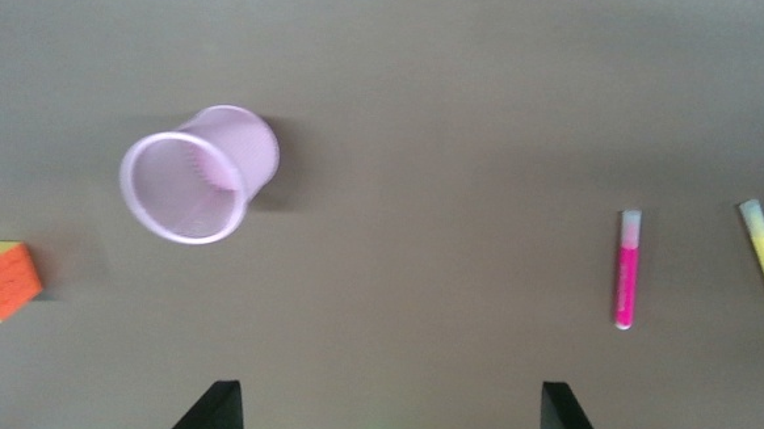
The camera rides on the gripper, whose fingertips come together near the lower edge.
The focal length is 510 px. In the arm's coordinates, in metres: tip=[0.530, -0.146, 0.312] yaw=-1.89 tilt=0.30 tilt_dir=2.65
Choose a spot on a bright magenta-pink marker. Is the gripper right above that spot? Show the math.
Bright magenta-pink marker: pixel (632, 217)
Spot straight below the gripper: (430, 159)
Gap right in the picture ≈ 0.185 m
Gap up in the picture ≈ -0.055 m
Picture right, in the arm's axes = (cos(yaw), sin(yaw)) = (cos(-1.89), sin(-1.89)) = (-0.314, -0.949)
Picture up, in the arm's axes = (-sin(yaw), cos(yaw)) = (0.949, -0.314)
Move = gap right * picture right + gap up * picture up = 0.185 * (-0.314, -0.949) + (-0.055) * (0.949, -0.314) = (-0.110, -0.158) m
New position = tip + move = (0.530, -0.146) + (-0.110, -0.158) = (0.420, -0.304) m
Distance to move = sqrt((-0.110)^2 + (-0.158)^2) = 0.193 m
Lined up (within 0.02 m)? 0.193 >= 0.02, so no
